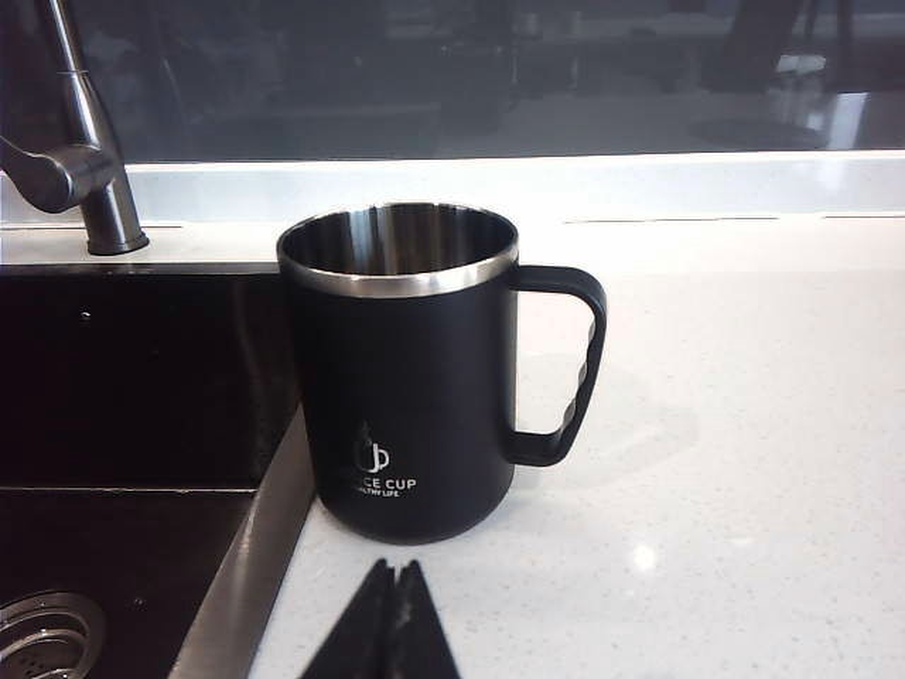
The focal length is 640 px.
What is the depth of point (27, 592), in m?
0.481
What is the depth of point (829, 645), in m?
0.201
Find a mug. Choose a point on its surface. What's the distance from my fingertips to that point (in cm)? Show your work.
Where the fingertips would meet: at (400, 587), depth ≈ 9.6 cm
Mug: at (403, 374), depth ≈ 20.2 cm
Ahead = object depth - fingertip depth = 20.2 - 9.6 = 10.6 cm
Right of the fingertips ≈ -0.9 cm
Down from the fingertips ≈ -2.6 cm
Straight-line distance = √(ahead² + right² + down²) = √(10.6² + (-0.9)² + (-2.6)²) = 11.0 cm
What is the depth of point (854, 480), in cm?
27.0
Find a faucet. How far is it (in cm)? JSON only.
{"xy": [85, 157], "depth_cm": 49.7}
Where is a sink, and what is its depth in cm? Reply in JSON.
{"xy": [135, 410], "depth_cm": 53.0}
